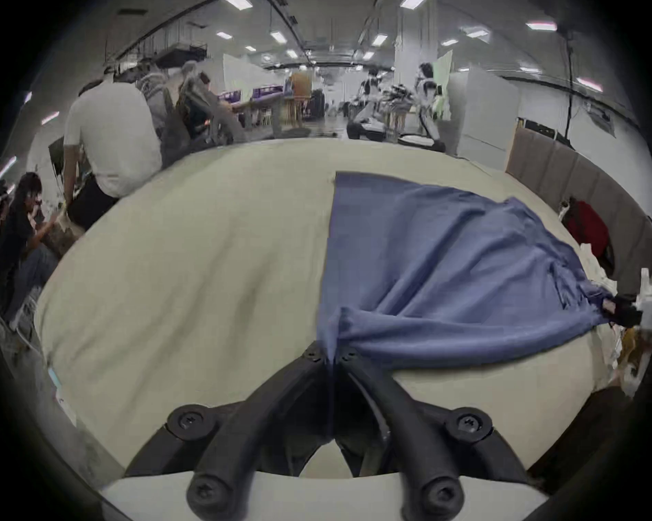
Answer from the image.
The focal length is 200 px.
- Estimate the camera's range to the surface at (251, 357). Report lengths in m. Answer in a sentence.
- Seen from the camera, the surface at (251, 357) lies at a depth of 0.142 meters.
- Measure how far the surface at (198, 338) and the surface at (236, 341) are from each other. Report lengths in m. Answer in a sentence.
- Taking depth into account, the surface at (198, 338) and the surface at (236, 341) are 0.040 meters apart.
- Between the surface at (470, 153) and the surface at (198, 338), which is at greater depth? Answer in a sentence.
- Seen from the camera, of the surface at (470, 153) and the surface at (198, 338) the further one is the surface at (470, 153).
